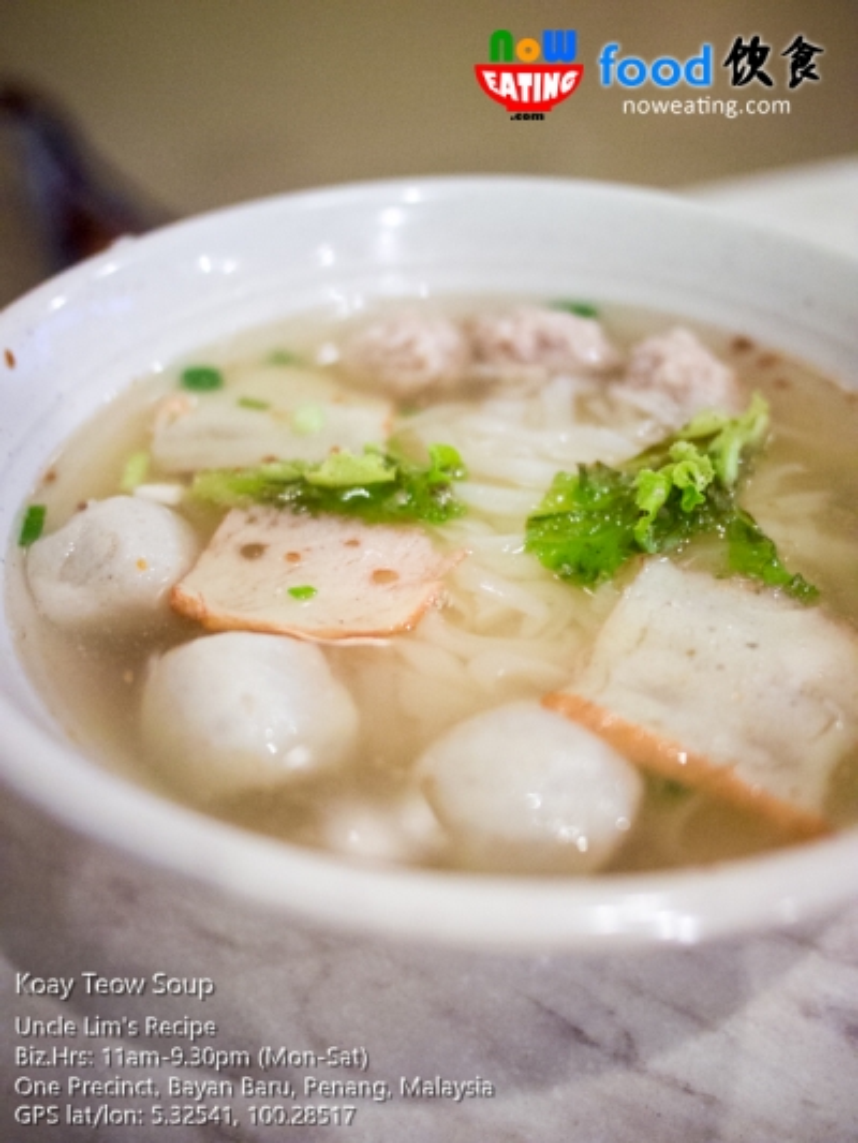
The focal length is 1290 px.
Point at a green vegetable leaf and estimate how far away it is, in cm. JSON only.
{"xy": [661, 507], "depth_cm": 22.0}
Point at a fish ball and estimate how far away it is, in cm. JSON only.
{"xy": [530, 792], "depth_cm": 18.0}
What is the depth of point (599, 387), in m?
0.276
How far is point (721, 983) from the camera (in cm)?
18.3
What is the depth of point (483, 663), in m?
0.215
